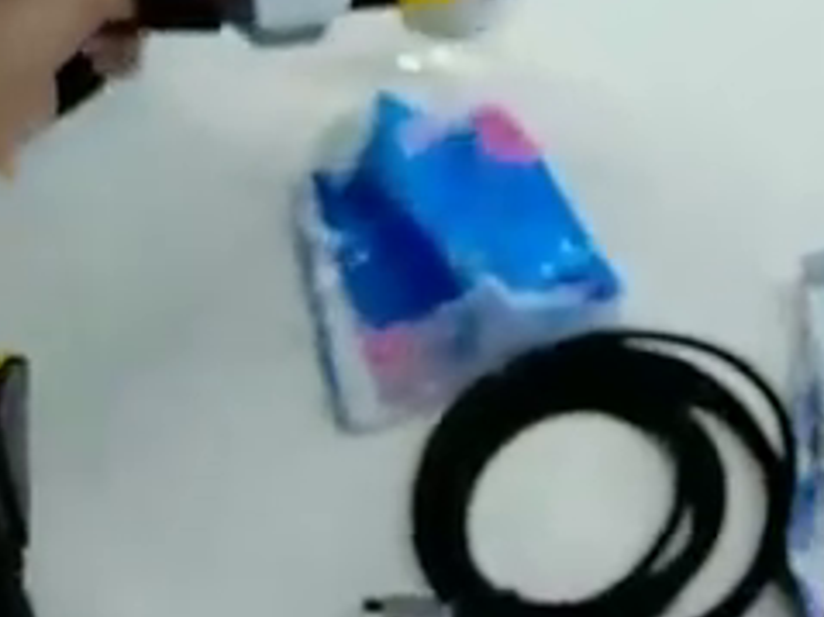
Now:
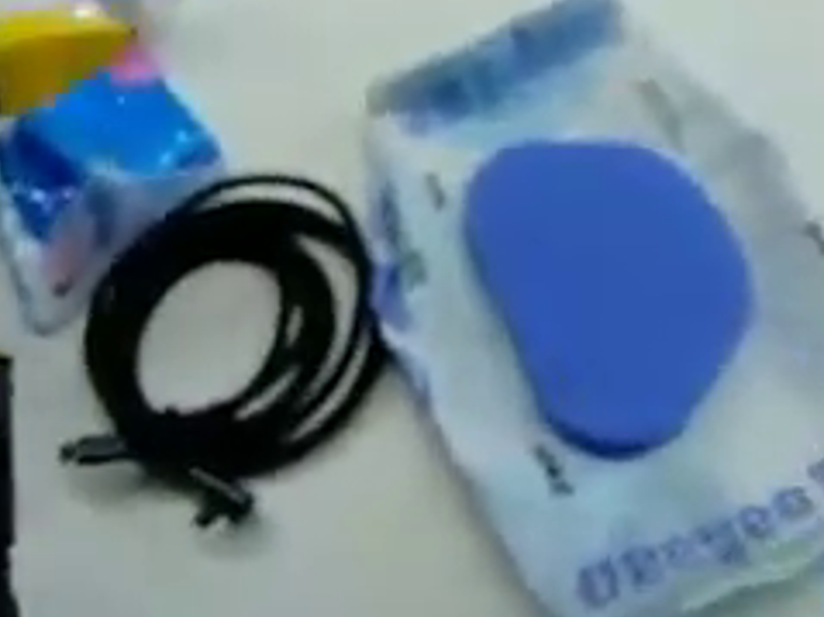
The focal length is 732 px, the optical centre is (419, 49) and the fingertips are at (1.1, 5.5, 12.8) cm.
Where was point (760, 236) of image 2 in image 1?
out of view
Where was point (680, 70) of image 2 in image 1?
out of view
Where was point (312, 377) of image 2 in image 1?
[683, 579]
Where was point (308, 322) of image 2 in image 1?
[697, 520]
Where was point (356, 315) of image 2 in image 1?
[758, 525]
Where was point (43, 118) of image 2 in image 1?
[394, 169]
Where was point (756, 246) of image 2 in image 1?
out of view
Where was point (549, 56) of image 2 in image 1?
out of view
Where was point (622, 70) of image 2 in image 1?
out of view
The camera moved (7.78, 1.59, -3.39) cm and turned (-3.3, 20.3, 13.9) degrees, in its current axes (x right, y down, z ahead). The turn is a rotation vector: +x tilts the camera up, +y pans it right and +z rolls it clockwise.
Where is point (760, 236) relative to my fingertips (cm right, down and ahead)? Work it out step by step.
Same point in image 1: out of view, so can't triangulate
Depth ≈ 19.3 cm
Right of the camera ≈ 10.0 cm
Down from the camera ≈ 5.5 cm
From the fingertips = (right, down, depth) − fingertips = (10.0, 5.5, 19.3) − (1.1, 5.5, 12.8) = (8.9, 0.0, 6.5) cm
If I closed now, would that point be between the fingertips? no
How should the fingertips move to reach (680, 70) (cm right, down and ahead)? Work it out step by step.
Same point in image 1: out of view, so can't triangulate
Depth ≈ 24.5 cm
Right of the camera ≈ 9.2 cm
Down from the camera ≈ 0.7 cm
From the fingertips = (right, down, depth) − fingertips = (9.2, 0.7, 24.5) − (1.1, 5.5, 12.8) = (8.1, -4.8, 11.7) cm
If I closed now, would that point be between the fingertips? no
